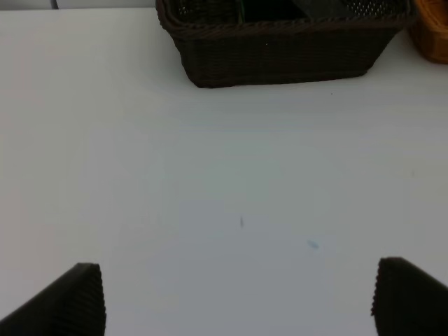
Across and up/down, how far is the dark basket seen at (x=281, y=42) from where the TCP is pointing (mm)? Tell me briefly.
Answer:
58 mm right and 21 mm up.
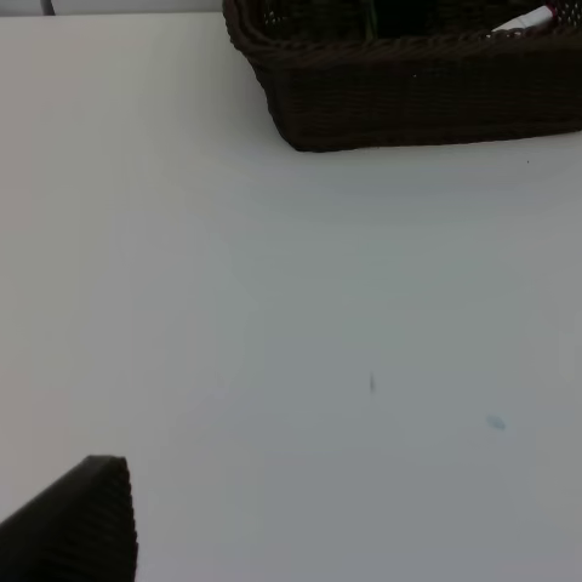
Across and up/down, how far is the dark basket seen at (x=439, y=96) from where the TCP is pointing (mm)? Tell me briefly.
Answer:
60 mm right and 4 mm up.
